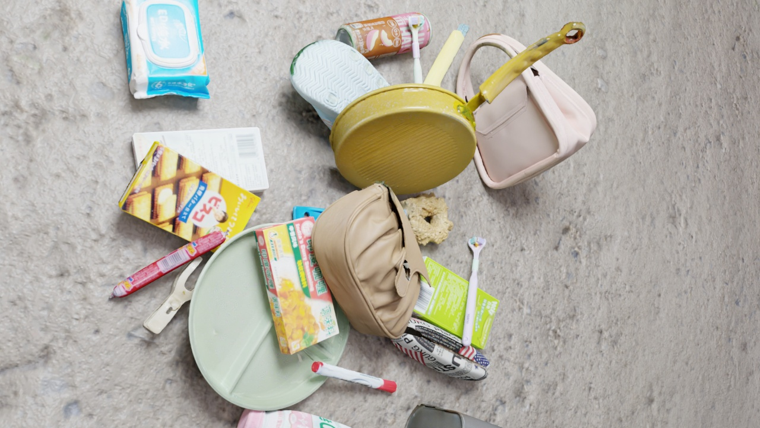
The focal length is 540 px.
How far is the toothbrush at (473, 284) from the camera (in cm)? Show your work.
Edges: (477, 237), (462, 343)
True span across the line of sight: about 16.3 cm
Span in pixels = sqrt((477 - 462)^2 + (343 - 237)^2) = 107 px
Distance from the camera = focal length * true span / span in pixels = 540 * 16.3 / 107 = 82.3 cm
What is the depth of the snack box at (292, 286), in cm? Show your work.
Edges: (283, 223), (310, 346)
True span across the line of sight: about 15.6 cm
Span in pixels = sqrt((310 - 283)^2 + (346 - 223)^2) = 126 px
Distance from the camera = focal length * true span / span in pixels = 540 * 15.6 / 126 = 66.9 cm
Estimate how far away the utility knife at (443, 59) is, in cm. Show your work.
Edges: (462, 24), (431, 85)
True span across the line of sight: about 11.4 cm
Span in pixels = sqrt((462 - 431)^2 + (85 - 24)^2) = 68 px
Distance from the camera = focal length * true span / span in pixels = 540 * 11.4 / 68 = 90.5 cm
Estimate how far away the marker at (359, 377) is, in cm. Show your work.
Edges: (311, 366), (397, 387)
True span across the line of sight: about 11.9 cm
Span in pixels = sqrt((397 - 311)^2 + (387 - 366)^2) = 89 px
Distance from the camera = focal length * true span / span in pixels = 540 * 11.9 / 89 = 72.2 cm
